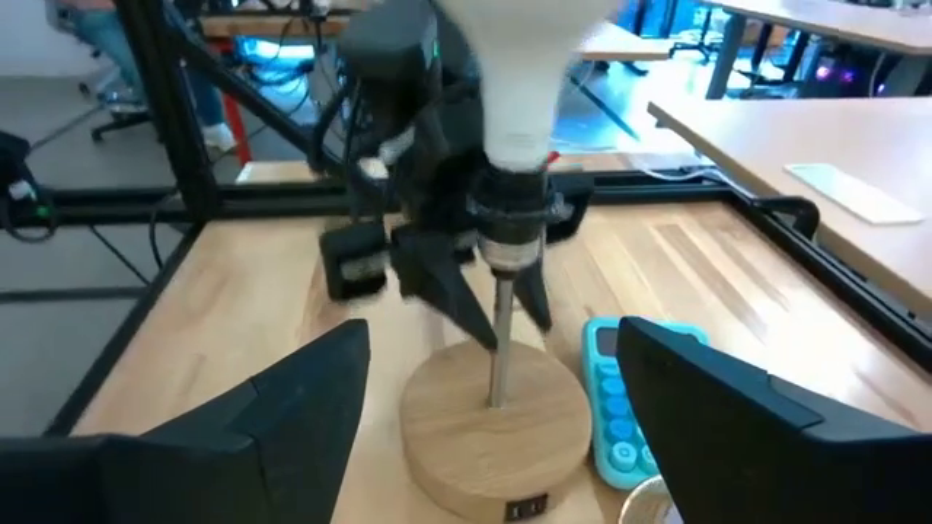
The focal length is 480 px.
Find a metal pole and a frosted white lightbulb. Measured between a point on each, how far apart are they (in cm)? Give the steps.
Metal pole: pixel (156, 79), depth: about 52.6 cm
Frosted white lightbulb: pixel (519, 57), depth: about 19.5 cm
Gap across the image: about 38.7 cm
Depth gap = 52.6 - 19.5 = 33.1 cm
Straight-line distance = sqrt(gap across the image^2 + depth gap^2) = sqrt(38.7^2 + 33.1^2) = 50.9 cm
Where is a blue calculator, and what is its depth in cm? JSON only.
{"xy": [626, 465], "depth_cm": 33.2}
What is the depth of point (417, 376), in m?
0.393
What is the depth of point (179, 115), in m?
0.562
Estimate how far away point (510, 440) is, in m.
0.340
